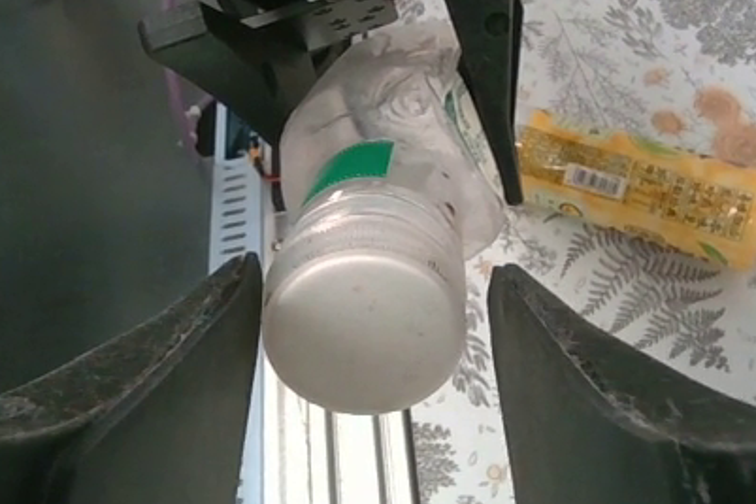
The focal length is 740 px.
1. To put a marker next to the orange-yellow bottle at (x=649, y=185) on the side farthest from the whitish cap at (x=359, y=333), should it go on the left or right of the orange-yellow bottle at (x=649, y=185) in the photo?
right
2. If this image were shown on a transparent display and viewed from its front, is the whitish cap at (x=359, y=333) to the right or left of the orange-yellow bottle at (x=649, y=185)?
left
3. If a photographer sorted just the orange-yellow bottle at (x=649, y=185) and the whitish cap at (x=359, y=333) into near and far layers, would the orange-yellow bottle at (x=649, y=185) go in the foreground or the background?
the background
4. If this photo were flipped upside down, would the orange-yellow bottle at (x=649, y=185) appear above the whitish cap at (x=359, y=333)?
no
